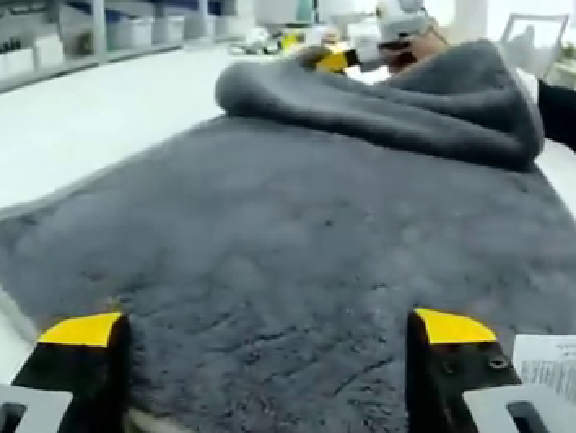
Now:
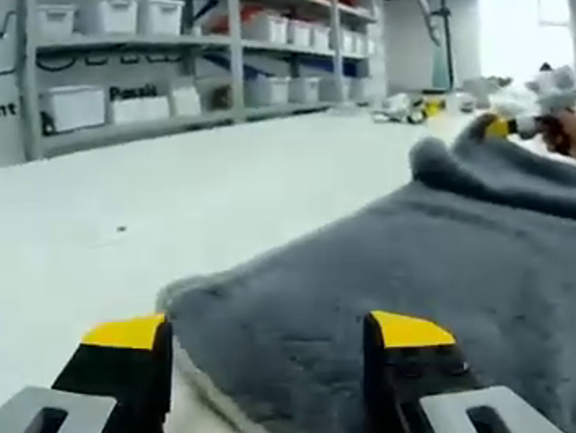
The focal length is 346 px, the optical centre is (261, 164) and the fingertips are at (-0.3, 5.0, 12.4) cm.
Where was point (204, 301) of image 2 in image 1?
[17, 230]
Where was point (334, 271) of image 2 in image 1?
[140, 195]
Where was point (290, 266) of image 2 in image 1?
[98, 192]
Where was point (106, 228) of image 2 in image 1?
out of view
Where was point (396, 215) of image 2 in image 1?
[202, 143]
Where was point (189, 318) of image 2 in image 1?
[3, 246]
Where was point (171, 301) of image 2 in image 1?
out of view
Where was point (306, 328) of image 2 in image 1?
[111, 248]
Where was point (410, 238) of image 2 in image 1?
[217, 162]
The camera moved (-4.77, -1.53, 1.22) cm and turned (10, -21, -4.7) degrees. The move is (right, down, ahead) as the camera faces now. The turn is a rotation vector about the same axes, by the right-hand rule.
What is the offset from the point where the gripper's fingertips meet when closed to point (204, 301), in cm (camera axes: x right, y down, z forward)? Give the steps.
Same point in image 1: (17, 230)
Lens distortion: too large to triangulate
Depth by eye ~ 19.1 cm
Right of the camera ~ -3.4 cm
Down from the camera ~ 8.1 cm
From the fingertips = (right, down, depth) - fingertips = (-3.4, 8.1, 19.1) - (-0.3, 5.0, 12.4) = (-3.1, 3.1, 6.7) cm
Between the fingers? no
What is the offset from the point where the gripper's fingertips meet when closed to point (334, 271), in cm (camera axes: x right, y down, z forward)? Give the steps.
Same point in image 1: (140, 195)
Lens distortion: too large to triangulate
Depth by eye ~ 22.2 cm
Right of the camera ~ 4.9 cm
Down from the camera ~ 7.2 cm
From the fingertips = (right, down, depth) - fingertips = (4.9, 7.2, 22.2) - (-0.3, 5.0, 12.4) = (5.2, 2.2, 9.8) cm
Between the fingers? no
